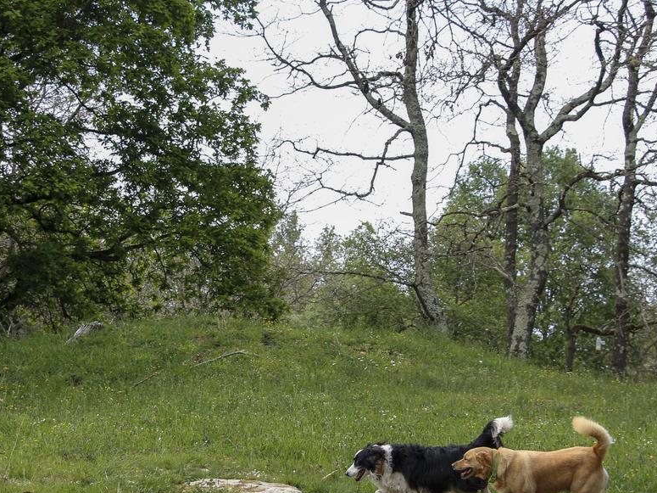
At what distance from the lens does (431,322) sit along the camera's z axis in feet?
79.2

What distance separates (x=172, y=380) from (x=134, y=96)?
9.75 meters

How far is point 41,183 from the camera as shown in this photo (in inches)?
815

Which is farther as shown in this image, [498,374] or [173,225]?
[173,225]

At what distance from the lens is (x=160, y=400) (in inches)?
585

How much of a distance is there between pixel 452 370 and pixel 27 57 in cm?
1262

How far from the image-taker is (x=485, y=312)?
3736 centimetres

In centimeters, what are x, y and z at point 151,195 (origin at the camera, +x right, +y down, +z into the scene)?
(-485, -140, 2374)

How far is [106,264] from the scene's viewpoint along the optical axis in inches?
977

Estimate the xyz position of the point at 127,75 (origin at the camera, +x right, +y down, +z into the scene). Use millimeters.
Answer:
(-5150, -4404, 22247)

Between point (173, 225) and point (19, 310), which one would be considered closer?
point (173, 225)

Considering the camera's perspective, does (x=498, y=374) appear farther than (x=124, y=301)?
No

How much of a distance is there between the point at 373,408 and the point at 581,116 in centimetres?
1137

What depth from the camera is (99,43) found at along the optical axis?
71.6 feet

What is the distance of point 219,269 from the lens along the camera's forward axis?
24.0 m

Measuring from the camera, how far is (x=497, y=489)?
7.87 m

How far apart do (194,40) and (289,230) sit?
17.1 meters

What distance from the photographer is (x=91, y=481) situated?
980 cm

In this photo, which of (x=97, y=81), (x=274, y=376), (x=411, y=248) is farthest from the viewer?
(x=411, y=248)

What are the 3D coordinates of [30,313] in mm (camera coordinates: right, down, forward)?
(-9405, 2117, 27552)

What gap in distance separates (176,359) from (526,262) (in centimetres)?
2442

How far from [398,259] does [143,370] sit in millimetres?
11828

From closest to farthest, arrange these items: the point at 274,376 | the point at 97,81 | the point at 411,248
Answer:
the point at 274,376 → the point at 97,81 → the point at 411,248
